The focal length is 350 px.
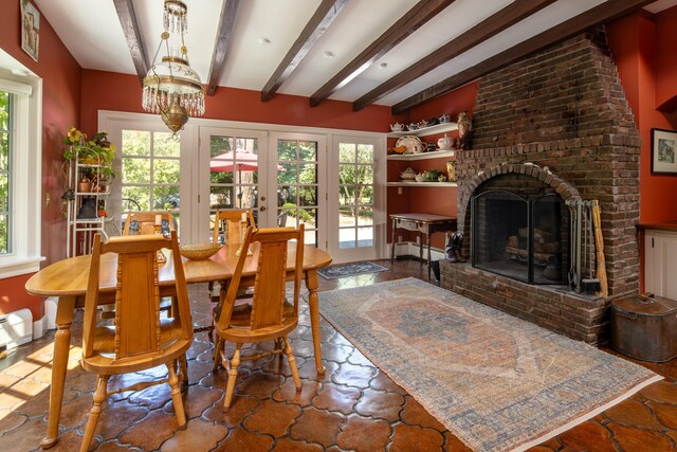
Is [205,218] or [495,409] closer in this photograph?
[495,409]

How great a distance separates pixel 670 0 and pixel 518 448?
3.43m

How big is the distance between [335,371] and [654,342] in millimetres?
2120

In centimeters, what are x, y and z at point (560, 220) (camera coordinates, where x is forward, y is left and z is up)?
(314, -198, 5)

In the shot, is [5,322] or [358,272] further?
[358,272]

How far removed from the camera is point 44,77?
297 centimetres

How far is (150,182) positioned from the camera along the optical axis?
437 centimetres

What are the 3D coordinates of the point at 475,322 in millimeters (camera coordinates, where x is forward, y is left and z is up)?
(3023, -1177, -827)

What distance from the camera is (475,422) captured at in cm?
173

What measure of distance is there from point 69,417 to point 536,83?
4.37 m

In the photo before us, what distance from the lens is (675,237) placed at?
276 centimetres

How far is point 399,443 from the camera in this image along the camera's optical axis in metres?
1.62

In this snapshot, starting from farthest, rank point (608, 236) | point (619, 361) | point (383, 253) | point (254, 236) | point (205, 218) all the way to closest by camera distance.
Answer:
point (383, 253), point (205, 218), point (608, 236), point (619, 361), point (254, 236)

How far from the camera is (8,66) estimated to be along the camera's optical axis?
8.39 ft

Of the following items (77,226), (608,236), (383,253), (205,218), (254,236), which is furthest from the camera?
(383,253)

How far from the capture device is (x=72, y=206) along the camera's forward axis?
3549 millimetres

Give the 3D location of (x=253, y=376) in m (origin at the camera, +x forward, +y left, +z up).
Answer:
(2.22, 0.54, -0.95)

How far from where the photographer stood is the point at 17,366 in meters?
2.33

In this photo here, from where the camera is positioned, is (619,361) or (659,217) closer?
(619,361)

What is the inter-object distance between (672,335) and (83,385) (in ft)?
12.4

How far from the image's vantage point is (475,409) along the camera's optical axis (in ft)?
6.04

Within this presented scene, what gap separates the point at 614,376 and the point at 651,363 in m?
0.44

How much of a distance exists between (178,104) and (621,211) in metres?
3.39
